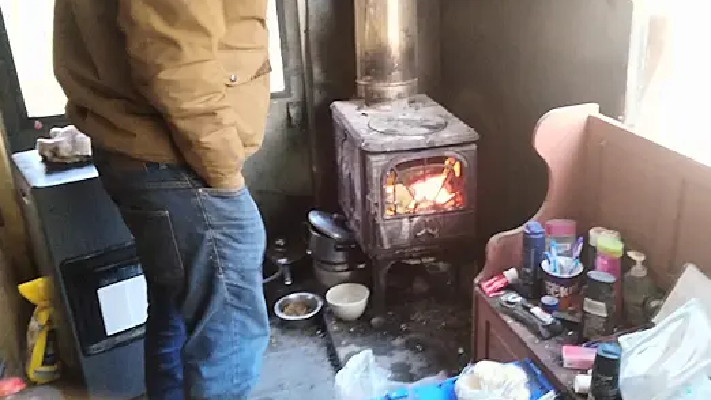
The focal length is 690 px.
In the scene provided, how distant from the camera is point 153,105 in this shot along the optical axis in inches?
48.1

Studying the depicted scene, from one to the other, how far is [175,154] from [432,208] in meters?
1.02

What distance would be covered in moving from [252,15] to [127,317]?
1.02 metres

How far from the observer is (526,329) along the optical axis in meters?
1.53

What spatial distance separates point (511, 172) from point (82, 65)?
1440 mm

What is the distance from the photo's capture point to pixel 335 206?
109 inches

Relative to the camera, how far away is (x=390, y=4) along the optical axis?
229cm

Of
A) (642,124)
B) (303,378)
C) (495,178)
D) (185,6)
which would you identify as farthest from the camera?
(495,178)

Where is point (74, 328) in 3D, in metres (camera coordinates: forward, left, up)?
(1.88, 0.76, -0.35)

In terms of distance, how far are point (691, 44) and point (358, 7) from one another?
3.79ft

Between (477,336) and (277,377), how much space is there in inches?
25.5

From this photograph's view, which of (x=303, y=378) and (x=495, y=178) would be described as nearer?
(x=303, y=378)

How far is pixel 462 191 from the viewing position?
6.88 feet

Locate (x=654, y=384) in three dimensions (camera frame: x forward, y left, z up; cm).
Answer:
(119, -52, -32)

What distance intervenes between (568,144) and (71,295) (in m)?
1.34

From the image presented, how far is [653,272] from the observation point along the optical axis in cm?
151

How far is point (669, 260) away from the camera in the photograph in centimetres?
146

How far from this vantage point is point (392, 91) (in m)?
2.36

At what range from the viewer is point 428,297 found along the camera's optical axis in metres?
2.40

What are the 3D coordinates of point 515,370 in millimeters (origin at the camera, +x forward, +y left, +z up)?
(1379, -323, -345)

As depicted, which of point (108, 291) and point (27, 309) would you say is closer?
point (108, 291)

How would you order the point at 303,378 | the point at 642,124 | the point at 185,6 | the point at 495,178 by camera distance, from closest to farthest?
the point at 185,6 → the point at 642,124 → the point at 303,378 → the point at 495,178

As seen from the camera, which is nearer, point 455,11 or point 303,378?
point 303,378
